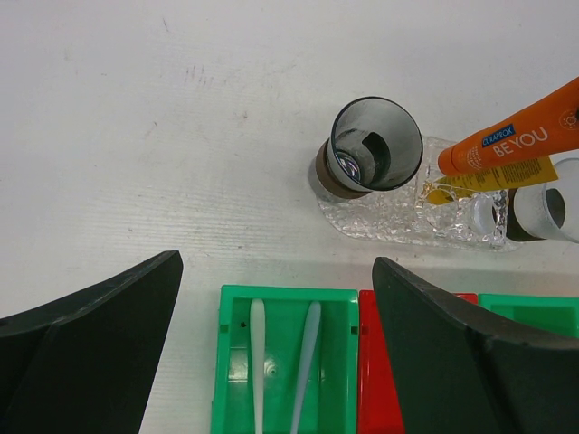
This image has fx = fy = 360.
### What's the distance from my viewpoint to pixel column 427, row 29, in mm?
Around 462 mm

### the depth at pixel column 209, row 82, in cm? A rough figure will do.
Around 39 cm

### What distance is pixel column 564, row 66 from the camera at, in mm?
Around 499 mm

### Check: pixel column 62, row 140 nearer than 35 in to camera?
Yes

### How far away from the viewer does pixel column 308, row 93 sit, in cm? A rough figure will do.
Around 42 cm

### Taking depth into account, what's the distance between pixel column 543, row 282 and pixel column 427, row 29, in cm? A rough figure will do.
Around 36 cm

